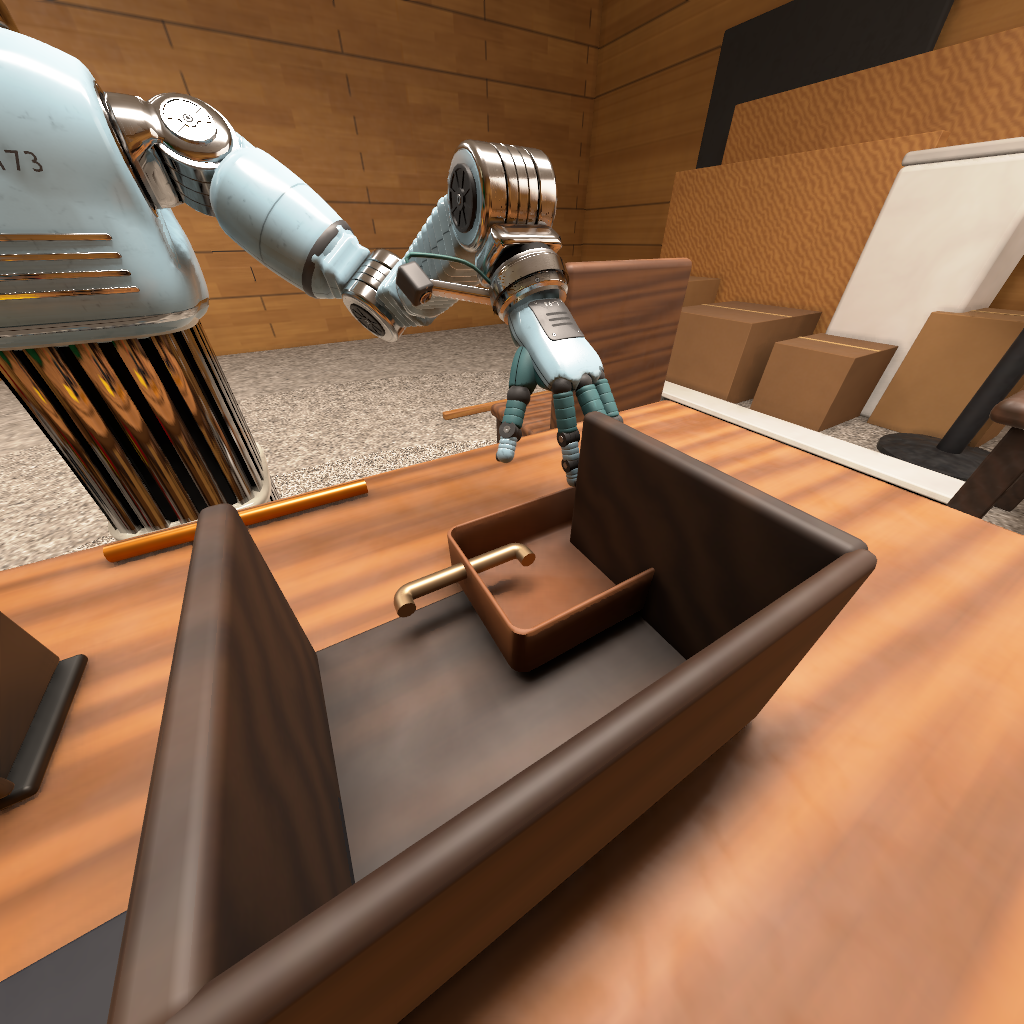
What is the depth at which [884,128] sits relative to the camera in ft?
7.83

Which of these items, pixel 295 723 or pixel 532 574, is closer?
pixel 295 723

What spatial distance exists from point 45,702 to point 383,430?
2.34 metres

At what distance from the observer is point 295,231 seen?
492 millimetres

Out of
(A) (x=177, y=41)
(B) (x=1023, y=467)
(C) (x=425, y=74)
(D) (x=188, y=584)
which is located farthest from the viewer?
(C) (x=425, y=74)

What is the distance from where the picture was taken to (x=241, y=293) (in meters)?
3.82

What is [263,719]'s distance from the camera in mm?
123

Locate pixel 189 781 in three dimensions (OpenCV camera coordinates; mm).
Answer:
(-73, 61, 84)

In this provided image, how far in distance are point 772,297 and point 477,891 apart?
12.883 feet

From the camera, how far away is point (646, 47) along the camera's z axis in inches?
150.19

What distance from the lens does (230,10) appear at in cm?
294.3

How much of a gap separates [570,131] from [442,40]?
167.5cm

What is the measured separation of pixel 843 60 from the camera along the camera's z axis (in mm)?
2626

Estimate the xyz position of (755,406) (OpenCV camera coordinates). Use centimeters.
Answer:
(169.5, -73.4, 258.7)

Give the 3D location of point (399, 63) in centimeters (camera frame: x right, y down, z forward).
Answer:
(-107.2, -427.5, 354.2)

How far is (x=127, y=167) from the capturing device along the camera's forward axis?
0.44 meters

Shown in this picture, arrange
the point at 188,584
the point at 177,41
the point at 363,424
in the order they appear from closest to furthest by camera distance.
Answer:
1. the point at 188,584
2. the point at 363,424
3. the point at 177,41

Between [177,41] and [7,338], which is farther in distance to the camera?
[177,41]

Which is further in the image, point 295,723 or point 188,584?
point 295,723

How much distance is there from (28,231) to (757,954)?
83.7 centimetres

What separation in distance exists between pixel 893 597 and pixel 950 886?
0.19 meters

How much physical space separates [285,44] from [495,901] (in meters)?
5.45

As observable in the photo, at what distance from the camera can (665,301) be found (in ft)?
3.45
